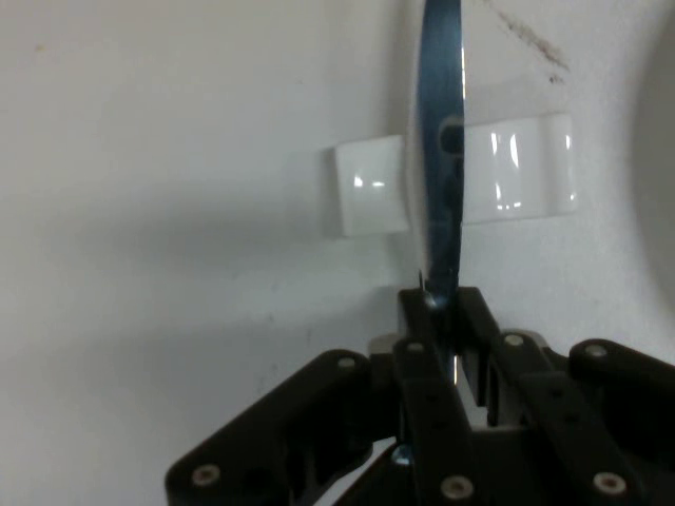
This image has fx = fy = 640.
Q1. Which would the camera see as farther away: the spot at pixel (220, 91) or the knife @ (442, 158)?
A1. That would be the spot at pixel (220, 91).

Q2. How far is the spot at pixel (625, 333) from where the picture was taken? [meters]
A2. It's about 0.212 m away.

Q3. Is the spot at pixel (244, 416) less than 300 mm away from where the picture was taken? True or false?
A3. true

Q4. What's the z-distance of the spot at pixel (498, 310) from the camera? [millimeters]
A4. Around 217 mm.

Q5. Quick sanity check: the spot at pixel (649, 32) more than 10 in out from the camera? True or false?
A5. false

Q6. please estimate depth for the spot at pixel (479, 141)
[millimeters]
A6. Close to 197 mm.

